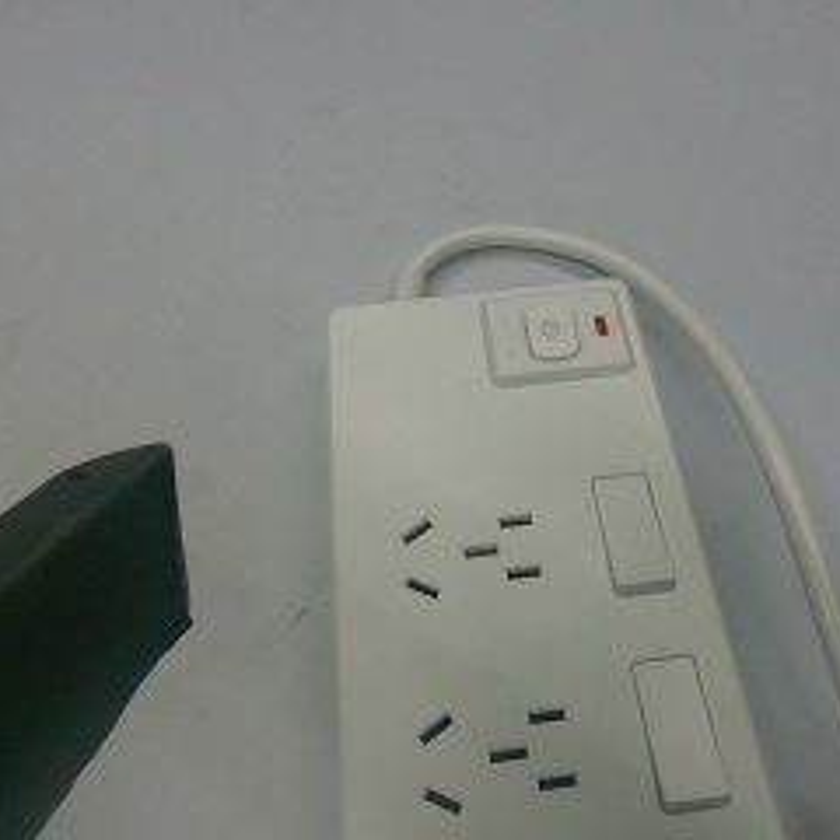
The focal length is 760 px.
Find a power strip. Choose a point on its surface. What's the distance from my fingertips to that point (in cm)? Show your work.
Where the fingertips would meet: at (541, 463), depth ≈ 11.2 cm
Power strip: at (547, 722), depth ≈ 15.8 cm
Ahead = object depth - fingertip depth = 15.8 - 11.2 = 4.6 cm
Right of the fingertips ≈ 0.5 cm
Down from the fingertips ≈ 5.6 cm
Distance = √(ahead² + right² + down²) = √(4.6² + 0.5² + 5.6²) = 7.3 cm
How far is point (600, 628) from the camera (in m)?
0.17
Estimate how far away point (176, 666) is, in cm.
18.7
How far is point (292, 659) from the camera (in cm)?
18.8
